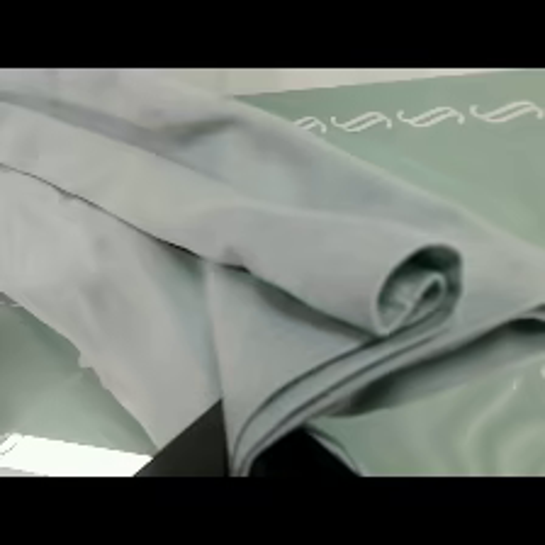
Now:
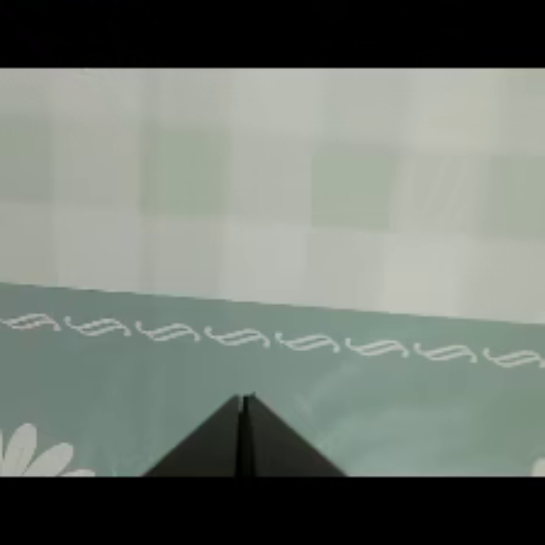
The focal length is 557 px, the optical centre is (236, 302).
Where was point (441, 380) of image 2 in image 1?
[507, 145]
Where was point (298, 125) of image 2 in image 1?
out of view
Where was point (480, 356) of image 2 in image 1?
out of view
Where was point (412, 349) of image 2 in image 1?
[468, 113]
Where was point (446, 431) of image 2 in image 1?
[519, 206]
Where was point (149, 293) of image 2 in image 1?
[218, 91]
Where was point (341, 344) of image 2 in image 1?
[394, 118]
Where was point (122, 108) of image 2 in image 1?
out of view
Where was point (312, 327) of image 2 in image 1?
[362, 103]
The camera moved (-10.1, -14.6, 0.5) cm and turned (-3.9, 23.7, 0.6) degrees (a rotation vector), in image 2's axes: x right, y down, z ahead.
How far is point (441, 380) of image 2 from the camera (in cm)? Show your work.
Match in image 1: (507, 145)
Lens distortion: small
Corrected for the turn = (507, 145) rotated by (3.9, -23.7, -0.6) degrees = (259, 120)
Parallax in y = 120 - 380 = -260 px
Pixels from centre = 120 - 302 = -182 px
Depth = (focal length * move down - pixels from centre * move ahead) / parallax = (557 * (-14.6) - (-182) * 0.5) / (-260) = (-8132.2 - (-91)) / (-260) = -8041.2 / (-260) = 30.9 cm
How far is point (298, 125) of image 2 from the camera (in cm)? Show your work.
Match in image 1: out of view, so can't triangulate
Estimated depth ≈ 26.9 cm
